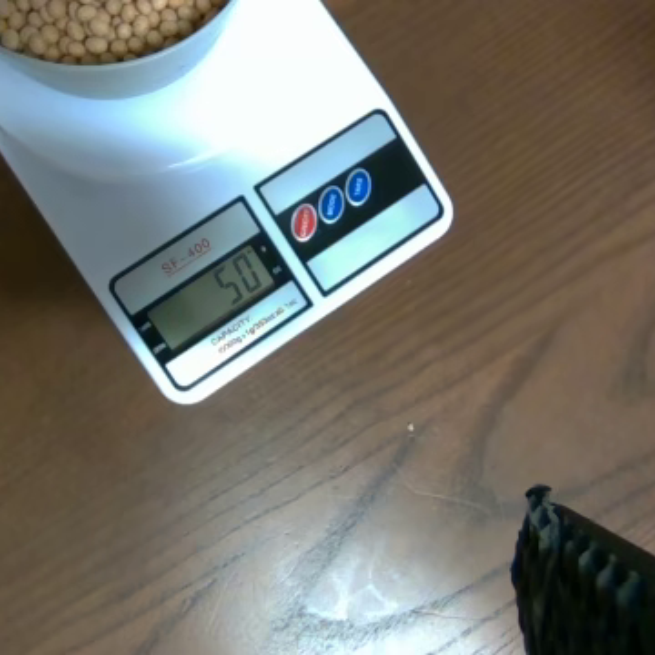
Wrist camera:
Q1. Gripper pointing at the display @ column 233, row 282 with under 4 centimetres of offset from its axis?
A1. Yes.

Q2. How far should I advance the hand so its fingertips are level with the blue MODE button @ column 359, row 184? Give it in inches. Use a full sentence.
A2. The axial distance from the jaws to the blue MODE button @ column 359, row 184 is 7.3 inches.

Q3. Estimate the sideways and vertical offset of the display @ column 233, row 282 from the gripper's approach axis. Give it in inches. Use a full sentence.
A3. To line the gripper up with the display @ column 233, row 282 in its own frame, it should move 0.2 inches left and 0.8 inches down.

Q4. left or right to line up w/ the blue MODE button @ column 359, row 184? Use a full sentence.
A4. Aligning the TCP with the blue MODE button @ column 359, row 184 requires a shift to the right.

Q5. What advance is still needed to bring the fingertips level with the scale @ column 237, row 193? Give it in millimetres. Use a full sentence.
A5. Along the tool axis, the scale @ column 237, row 193 sits beyond the tool tip by 177 millimetres.

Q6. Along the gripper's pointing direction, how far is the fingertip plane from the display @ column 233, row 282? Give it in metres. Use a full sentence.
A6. The approach-axis offset between the TCP and the display @ column 233, row 282 is 0.160 metres.

